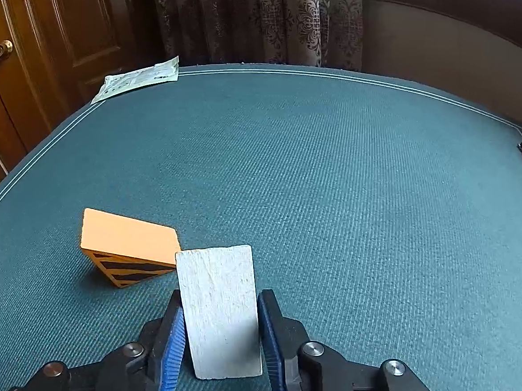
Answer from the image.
If a robot asked for the item further right, in the camera's view, chose wrongly, which did it take, the white block at [218, 292] or the orange block at [131, 250]?
Answer:
the orange block
Tapping the orange block at [131, 250] on its left side as the camera sees it: will that move the orange block at [131, 250] away from the white block at [218, 292]?
Answer:
no
